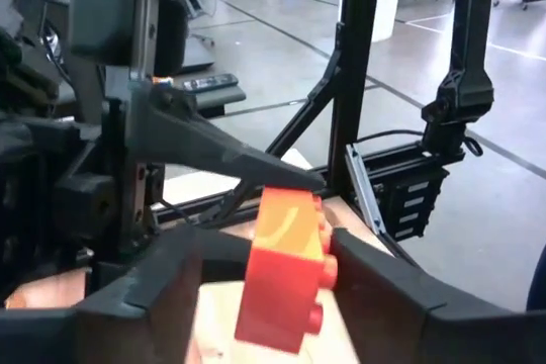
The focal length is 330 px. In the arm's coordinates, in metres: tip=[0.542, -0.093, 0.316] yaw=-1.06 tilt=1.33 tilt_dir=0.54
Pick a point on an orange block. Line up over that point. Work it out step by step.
Orange block: at (291, 269)
Going straight down, the gripper lands at: (265, 242)
Error right in the picture ~ 0.006 m
Error up in the picture ~ -0.023 m
Picture right, in the arm's axes = (cos(yaw), sin(yaw)) = (cos(-1.06), sin(-1.06)) = (0.489, -0.872)
Picture up, in the arm's axes = (-sin(yaw), cos(yaw)) = (0.872, 0.489)
Move = error right * picture right + error up * picture up = 0.006 * (0.489, -0.872) + (-0.023) * (0.872, 0.489) = (-0.017, -0.016) m
Target = tip + move = (0.542, -0.093) + (-0.017, -0.016) = (0.525, -0.109) m
Length of the move = sqrt((-0.017)**2 + (-0.016)**2) = 0.023 m
Lined up to begin with (within 0.02 m)? 0.023 >= 0.02, so no
